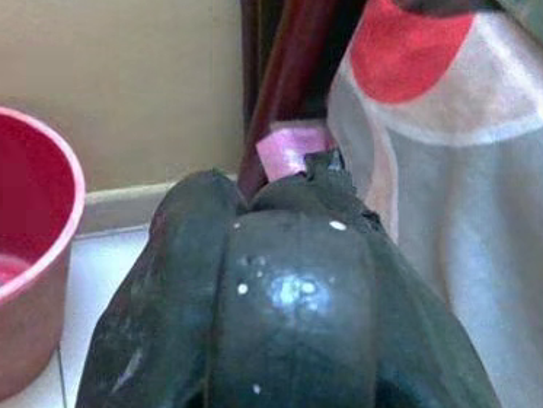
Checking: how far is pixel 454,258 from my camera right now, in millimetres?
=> 415 millimetres
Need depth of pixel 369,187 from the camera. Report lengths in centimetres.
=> 49.8 centimetres
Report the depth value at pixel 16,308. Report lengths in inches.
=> 21.9 inches
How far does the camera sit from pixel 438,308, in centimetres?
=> 7.2 centimetres
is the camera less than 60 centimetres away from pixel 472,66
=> yes
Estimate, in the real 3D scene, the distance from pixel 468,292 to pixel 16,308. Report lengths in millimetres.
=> 405 millimetres
